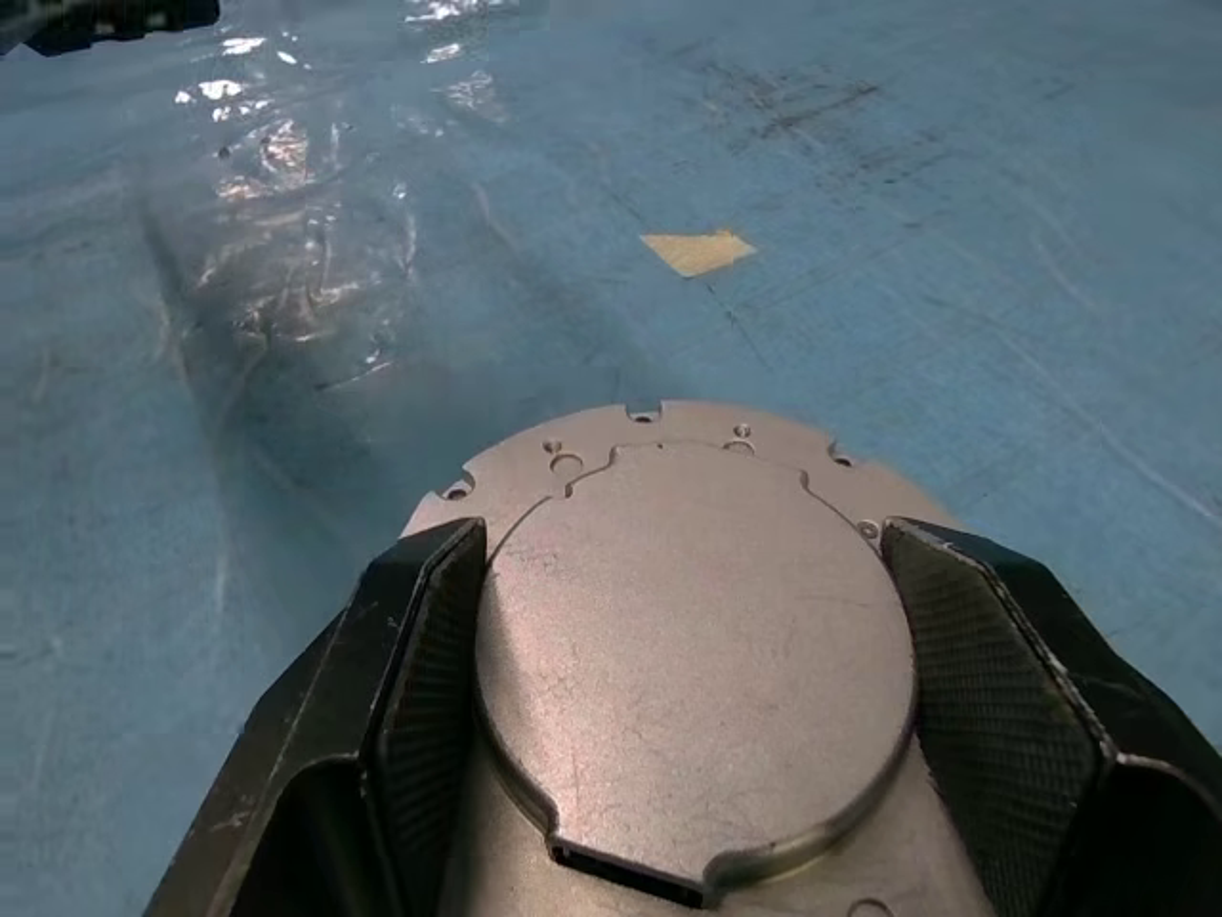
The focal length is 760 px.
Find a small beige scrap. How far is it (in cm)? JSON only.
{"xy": [694, 256], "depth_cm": 22.8}
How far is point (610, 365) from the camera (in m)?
0.199
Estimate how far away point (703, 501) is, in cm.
10.5
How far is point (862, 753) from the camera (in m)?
0.079
